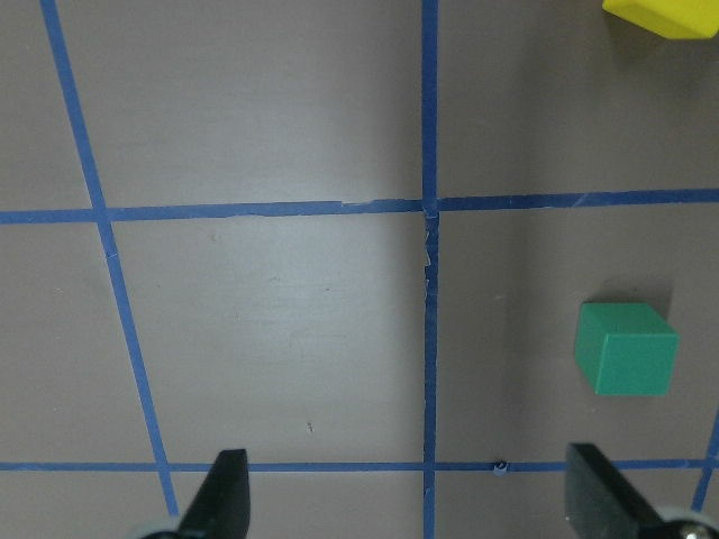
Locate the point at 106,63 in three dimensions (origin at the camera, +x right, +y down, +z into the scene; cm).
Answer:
(-16.8, -13.7, 34.1)

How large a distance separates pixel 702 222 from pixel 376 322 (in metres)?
0.243

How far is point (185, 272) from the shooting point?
39.7 cm

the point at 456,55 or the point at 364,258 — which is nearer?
the point at 456,55

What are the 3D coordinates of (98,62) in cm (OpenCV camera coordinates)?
(-17.3, -13.8, 34.1)

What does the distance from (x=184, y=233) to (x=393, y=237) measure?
0.154 meters

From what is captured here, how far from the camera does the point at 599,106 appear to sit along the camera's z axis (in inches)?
13.33

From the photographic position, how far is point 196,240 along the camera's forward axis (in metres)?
0.387

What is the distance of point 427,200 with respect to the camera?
1.207 feet

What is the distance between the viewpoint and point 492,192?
364 millimetres

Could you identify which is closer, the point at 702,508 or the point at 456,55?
the point at 456,55

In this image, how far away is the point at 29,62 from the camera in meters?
0.343

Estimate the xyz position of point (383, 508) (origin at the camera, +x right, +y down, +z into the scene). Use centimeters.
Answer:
(2.0, 21.9, 48.2)

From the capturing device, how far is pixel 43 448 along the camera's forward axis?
472 millimetres

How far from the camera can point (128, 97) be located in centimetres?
34.9

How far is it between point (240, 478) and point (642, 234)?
13.32 inches

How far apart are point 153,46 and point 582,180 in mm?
298

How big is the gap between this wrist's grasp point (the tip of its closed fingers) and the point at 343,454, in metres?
0.318

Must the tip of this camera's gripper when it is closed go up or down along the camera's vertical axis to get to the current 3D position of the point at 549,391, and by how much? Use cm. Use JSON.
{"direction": "down", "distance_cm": 4.0}

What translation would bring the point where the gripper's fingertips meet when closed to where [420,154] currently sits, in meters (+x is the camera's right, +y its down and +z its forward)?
(0.027, -0.137, 0.195)

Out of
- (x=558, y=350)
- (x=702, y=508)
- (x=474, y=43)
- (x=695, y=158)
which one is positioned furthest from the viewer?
(x=702, y=508)

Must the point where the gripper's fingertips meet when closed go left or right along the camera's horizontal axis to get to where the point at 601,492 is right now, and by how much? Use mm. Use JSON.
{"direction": "right", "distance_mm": 44}

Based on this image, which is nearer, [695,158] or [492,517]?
[695,158]

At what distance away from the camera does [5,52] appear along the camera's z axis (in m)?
0.341

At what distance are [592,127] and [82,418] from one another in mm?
470

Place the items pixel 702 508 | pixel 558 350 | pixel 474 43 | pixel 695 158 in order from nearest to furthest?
pixel 474 43 < pixel 695 158 < pixel 558 350 < pixel 702 508

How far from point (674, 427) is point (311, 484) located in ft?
1.038
